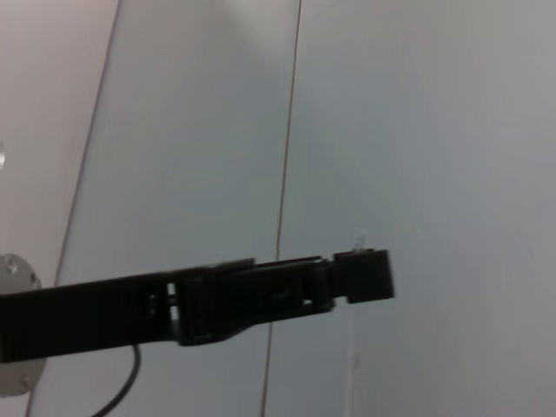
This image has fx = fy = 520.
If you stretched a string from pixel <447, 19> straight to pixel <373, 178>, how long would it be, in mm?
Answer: 208
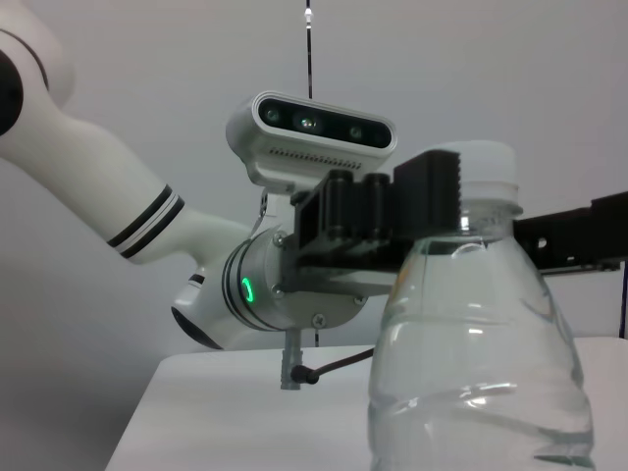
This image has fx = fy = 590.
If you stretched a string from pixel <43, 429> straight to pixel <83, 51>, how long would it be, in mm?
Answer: 443
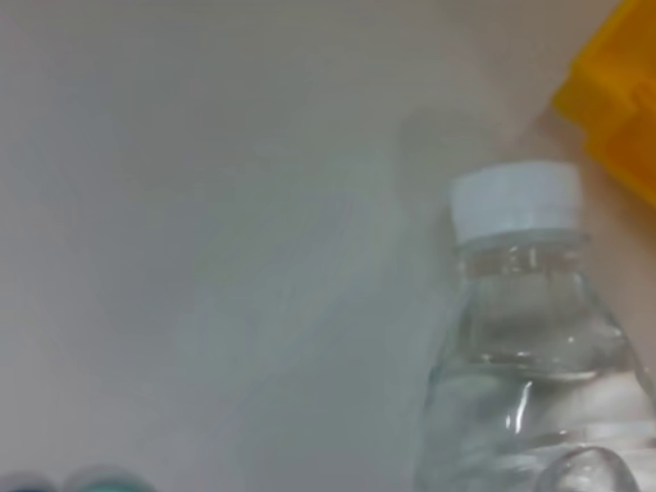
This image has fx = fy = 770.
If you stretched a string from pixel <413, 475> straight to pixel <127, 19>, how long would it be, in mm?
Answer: 149
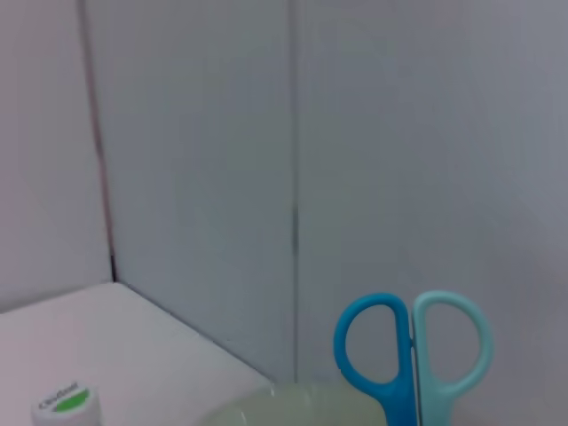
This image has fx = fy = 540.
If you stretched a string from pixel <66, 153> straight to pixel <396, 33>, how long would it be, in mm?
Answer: 533
